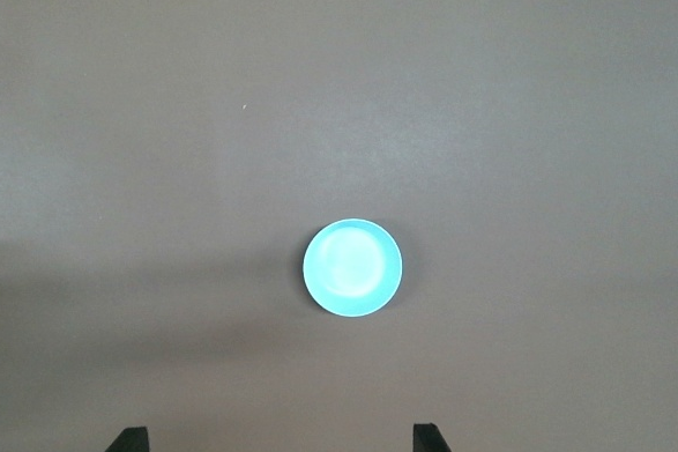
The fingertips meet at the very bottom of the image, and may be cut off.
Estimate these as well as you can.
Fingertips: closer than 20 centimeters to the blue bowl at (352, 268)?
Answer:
Nope.
